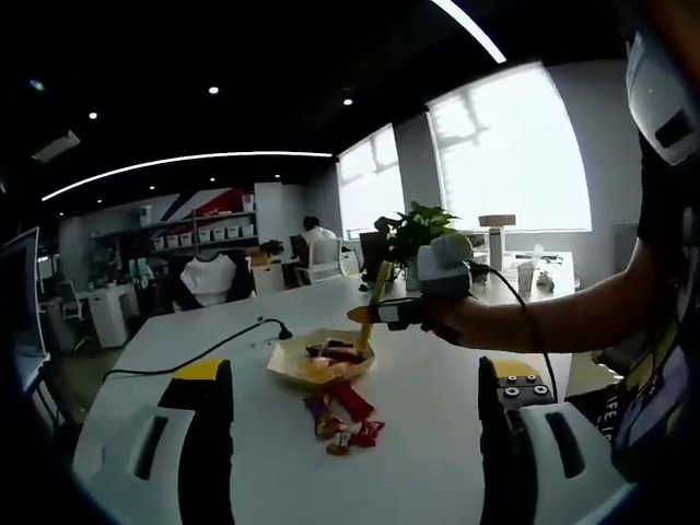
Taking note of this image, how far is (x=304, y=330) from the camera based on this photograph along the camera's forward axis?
60.1cm

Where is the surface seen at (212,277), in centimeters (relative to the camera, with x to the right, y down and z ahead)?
(-74.4, 8.8, 101.7)

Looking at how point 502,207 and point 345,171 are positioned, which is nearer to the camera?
point 502,207

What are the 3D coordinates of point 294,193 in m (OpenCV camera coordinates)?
(-1.475, -1.592, 5.153)

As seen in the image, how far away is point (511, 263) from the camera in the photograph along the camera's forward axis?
1.140m

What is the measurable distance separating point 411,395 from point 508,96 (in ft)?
8.728

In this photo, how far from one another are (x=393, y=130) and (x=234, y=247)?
3.761 meters

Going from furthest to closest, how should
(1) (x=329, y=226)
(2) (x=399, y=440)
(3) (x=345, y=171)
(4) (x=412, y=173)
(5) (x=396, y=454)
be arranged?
(1) (x=329, y=226) > (3) (x=345, y=171) > (4) (x=412, y=173) > (2) (x=399, y=440) > (5) (x=396, y=454)

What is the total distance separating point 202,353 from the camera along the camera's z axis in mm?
410

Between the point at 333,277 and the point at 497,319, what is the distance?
8.581 feet

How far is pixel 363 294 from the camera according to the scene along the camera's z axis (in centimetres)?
92.4

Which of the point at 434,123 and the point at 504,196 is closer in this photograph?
the point at 504,196

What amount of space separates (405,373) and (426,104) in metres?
3.029

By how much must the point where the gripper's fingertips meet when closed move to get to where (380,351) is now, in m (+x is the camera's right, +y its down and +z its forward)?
(0.050, 0.139, 0.325)

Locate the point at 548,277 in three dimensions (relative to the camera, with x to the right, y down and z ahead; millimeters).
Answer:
(682, 61, 607)

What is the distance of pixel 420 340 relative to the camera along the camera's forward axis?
472mm

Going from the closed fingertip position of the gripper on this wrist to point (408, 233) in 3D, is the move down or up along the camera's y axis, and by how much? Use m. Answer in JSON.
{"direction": "up", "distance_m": 0.159}

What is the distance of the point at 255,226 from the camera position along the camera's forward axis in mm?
4604

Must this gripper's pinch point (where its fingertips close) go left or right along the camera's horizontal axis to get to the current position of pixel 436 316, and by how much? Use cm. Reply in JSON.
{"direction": "right", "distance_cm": 10.0}

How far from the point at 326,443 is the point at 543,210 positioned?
7.685ft

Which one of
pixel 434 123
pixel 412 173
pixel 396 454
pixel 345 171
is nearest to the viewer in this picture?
pixel 396 454

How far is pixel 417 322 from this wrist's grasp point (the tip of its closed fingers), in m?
0.172

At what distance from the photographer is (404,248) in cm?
92.9

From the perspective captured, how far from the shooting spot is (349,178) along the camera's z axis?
4027 millimetres

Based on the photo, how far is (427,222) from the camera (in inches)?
36.71

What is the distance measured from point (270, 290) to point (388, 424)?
9.124 feet
